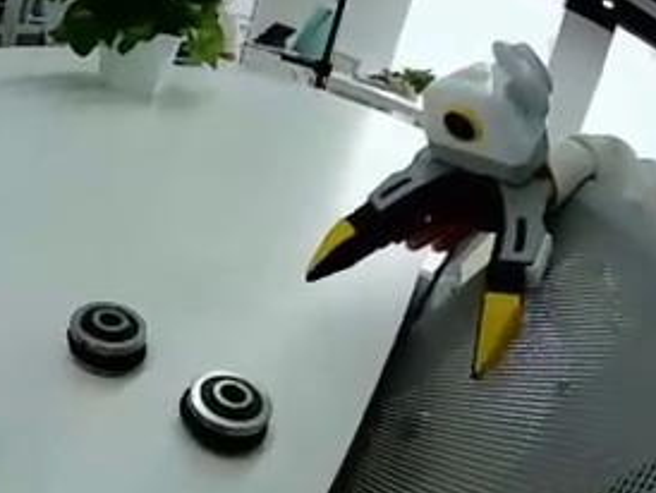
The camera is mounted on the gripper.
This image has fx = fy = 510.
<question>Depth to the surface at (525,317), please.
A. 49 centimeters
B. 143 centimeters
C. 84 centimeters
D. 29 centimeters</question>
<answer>D</answer>
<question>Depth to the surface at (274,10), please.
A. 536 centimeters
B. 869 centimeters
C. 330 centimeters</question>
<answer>A</answer>
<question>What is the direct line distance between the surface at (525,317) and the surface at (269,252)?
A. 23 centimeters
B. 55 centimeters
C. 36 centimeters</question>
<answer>A</answer>
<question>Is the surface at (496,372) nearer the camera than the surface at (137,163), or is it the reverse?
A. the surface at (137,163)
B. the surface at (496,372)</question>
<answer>B</answer>
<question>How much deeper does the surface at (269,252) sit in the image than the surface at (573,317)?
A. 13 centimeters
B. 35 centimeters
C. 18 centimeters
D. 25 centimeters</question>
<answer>C</answer>
